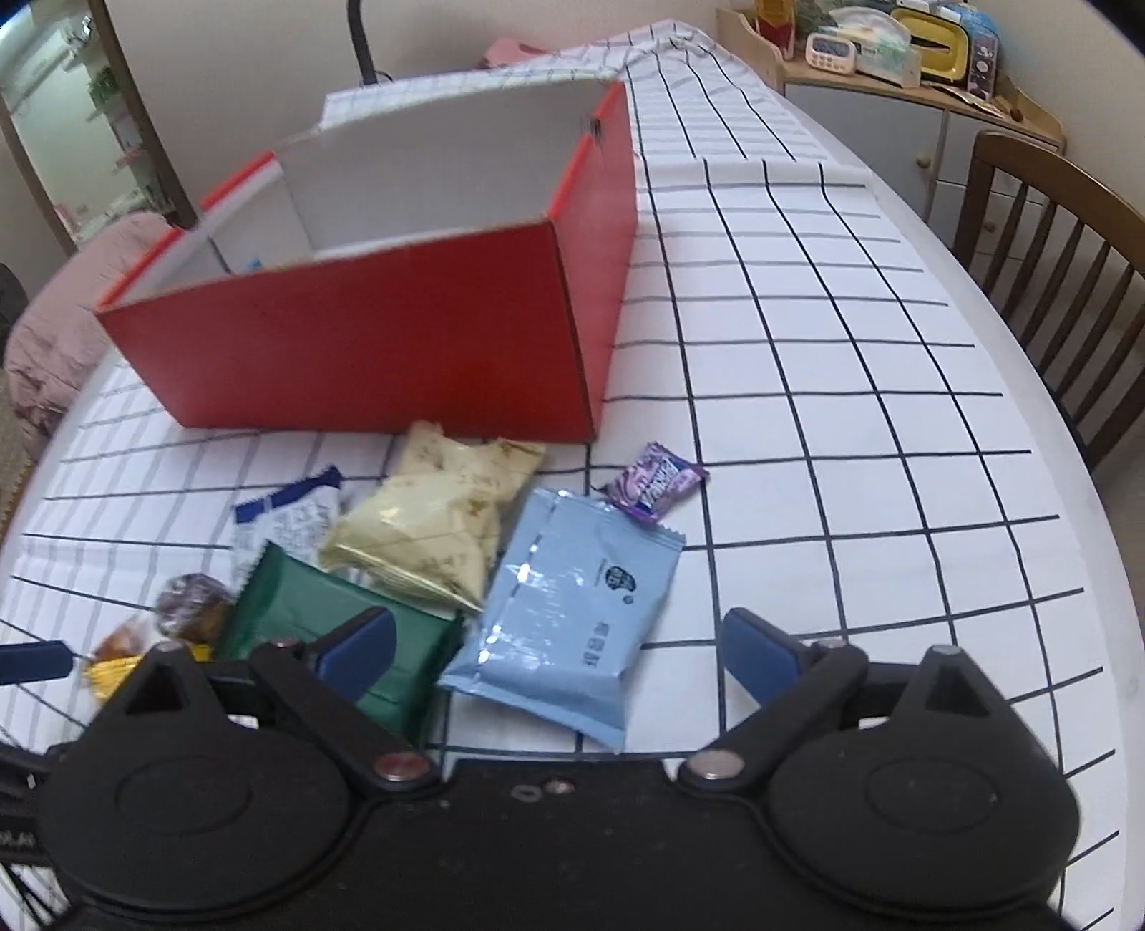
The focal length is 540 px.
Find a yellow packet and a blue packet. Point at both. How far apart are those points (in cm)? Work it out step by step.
Yellow packet: at (427, 535), depth ≈ 18.2 cm
Blue packet: at (582, 580), depth ≈ 18.0 cm
Difference in the image plane ≈ 5.6 cm
Depth difference = 18.2 - 18.0 = 0.2 cm
Distance = √(difference in the image plane² + depth difference²) = √(5.6² + 0.2²) = 5.6 cm
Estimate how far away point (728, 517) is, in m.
0.20
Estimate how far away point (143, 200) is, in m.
2.22
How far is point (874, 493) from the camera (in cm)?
19.8
